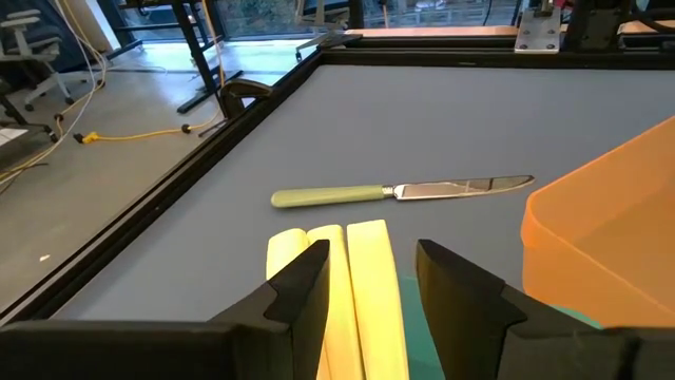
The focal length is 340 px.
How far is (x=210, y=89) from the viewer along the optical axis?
2.731 metres

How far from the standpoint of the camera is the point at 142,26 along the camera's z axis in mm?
3505

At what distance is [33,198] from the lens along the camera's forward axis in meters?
1.986

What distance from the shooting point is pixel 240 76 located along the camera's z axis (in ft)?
9.689

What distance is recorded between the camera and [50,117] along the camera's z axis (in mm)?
2864

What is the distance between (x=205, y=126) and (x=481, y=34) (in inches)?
86.44

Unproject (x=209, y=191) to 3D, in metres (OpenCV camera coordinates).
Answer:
(-0.128, -0.002, 0.331)

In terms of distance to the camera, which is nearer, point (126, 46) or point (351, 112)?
point (351, 112)

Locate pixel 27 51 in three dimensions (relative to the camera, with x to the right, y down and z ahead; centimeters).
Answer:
(-262.6, -119.4, 284.3)

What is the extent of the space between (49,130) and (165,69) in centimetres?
122.6

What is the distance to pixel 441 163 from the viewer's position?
30.9cm

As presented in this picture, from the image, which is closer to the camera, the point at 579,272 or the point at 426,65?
the point at 579,272

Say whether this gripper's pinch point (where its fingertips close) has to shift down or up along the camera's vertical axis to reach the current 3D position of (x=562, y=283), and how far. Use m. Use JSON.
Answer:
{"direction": "down", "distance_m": 0.025}

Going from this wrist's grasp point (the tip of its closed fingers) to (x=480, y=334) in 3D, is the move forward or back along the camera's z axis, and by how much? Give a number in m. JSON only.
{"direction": "back", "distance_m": 0.043}

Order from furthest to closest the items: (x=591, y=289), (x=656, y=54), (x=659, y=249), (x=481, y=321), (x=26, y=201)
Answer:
(x=26, y=201) > (x=656, y=54) > (x=659, y=249) > (x=591, y=289) > (x=481, y=321)

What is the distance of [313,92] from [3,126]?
10.924 feet

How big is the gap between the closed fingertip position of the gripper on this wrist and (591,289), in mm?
113

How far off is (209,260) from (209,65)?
10.027 feet

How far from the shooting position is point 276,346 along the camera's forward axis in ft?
0.163

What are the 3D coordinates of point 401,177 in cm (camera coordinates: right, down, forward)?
(5.3, -1.4, 30.2)

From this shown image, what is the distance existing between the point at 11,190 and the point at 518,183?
2.850 metres

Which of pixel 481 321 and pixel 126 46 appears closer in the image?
pixel 481 321

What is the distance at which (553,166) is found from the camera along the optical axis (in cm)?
28.3

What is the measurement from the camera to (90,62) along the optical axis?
348.5cm

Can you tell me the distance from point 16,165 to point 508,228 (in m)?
3.162

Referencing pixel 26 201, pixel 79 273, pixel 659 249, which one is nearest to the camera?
pixel 659 249

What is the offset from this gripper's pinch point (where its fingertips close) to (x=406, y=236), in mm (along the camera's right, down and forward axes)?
(38, 13, 140)
